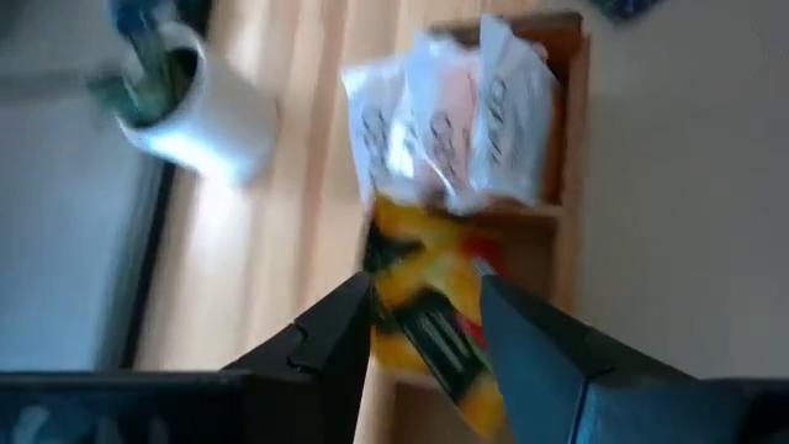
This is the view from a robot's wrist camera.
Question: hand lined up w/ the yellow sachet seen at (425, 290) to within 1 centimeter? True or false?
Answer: False.

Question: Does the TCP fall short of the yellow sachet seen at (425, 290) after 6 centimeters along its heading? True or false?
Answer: False.

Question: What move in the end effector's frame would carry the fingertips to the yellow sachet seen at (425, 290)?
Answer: 0.1 centimeters to the right; 2.2 centimeters down; 4.3 centimeters forward.

